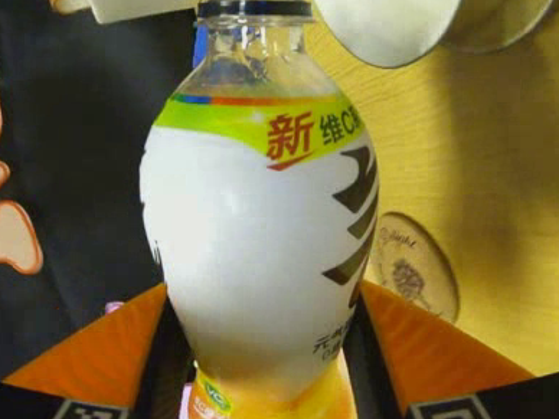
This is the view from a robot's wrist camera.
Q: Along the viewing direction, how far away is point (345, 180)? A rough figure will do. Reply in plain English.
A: In camera coordinates, point (345, 180) has a depth of 0.09 meters.
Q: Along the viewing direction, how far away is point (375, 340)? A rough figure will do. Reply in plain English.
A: In camera coordinates, point (375, 340) has a depth of 0.11 meters.
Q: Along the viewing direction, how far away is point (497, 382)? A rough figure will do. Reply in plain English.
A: In camera coordinates, point (497, 382) has a depth of 0.09 meters.
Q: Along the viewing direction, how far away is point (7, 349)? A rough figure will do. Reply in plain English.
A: In camera coordinates, point (7, 349) has a depth of 0.59 meters.
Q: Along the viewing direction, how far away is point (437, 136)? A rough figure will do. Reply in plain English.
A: In camera coordinates, point (437, 136) has a depth of 0.21 meters.
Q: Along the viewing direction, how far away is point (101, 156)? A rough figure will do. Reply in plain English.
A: In camera coordinates, point (101, 156) has a depth of 0.62 meters.
